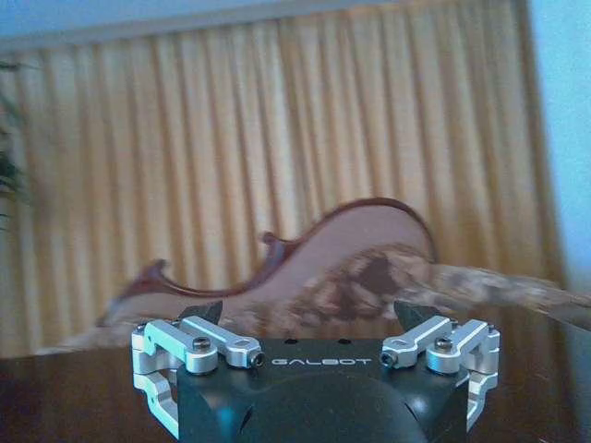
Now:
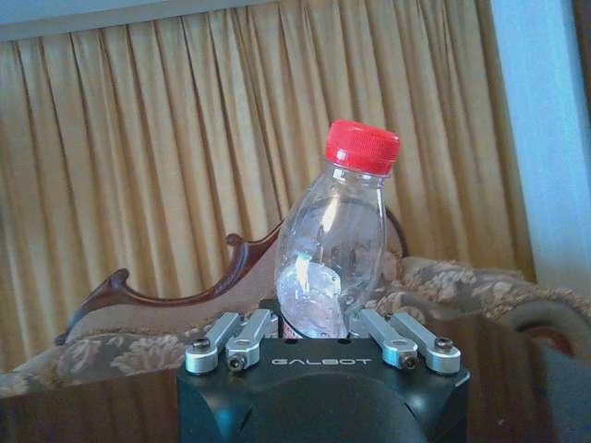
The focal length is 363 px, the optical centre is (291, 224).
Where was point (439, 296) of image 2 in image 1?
[471, 299]
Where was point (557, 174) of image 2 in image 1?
out of view
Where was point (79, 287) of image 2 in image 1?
[118, 275]
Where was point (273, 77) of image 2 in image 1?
[311, 84]
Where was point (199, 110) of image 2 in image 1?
[239, 113]
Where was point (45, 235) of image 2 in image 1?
[89, 225]
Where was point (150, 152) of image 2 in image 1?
[190, 152]
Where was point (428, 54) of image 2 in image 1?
[465, 67]
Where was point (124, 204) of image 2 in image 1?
[163, 199]
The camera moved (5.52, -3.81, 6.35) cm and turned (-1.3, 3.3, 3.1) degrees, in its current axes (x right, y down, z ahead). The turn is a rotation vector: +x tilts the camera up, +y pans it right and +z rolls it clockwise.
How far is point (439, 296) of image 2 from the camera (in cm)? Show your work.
Same point in image 1: (471, 299)
Lens distortion: small
Without the rotation = (471, 299) rotated by (1.3, -3.3, -3.1) degrees = (448, 280)
Disparity in y = 280 - 296 = -16 px
Pixels from centre = 280 - 224 = 56 px
Depth = (focal length × move down - pixels from centre × move ahead) / disparity = (363 × (-3.81) - 56 × 6.35) / (-16) = (-1383.03 - 355.6) / (-16) = -1738.63 / (-16) = 108.7 cm
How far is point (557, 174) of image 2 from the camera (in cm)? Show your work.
Same point in image 1: out of view, so can't triangulate
Depth by eye ≈ 162.0 cm
